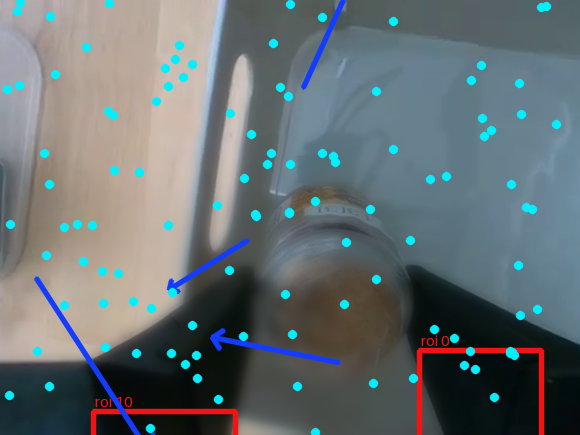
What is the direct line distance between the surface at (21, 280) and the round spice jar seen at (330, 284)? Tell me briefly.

roughly 17.9 cm

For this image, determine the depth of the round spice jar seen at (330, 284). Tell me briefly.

Approximately 8.4 cm.

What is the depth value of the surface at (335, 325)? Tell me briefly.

The camera is 8.5 cm from the surface at (335, 325).

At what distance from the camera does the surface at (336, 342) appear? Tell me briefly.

I'd say 8.6 cm.

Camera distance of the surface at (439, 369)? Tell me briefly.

That's 8.4 cm.

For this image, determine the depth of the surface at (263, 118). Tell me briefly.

I'd say 17.2 cm.

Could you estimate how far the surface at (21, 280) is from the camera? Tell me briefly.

I'd estimate 19.2 cm.

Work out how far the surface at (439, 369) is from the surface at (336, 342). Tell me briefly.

About 2.3 cm, straight-line.

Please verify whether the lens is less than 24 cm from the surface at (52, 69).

yes

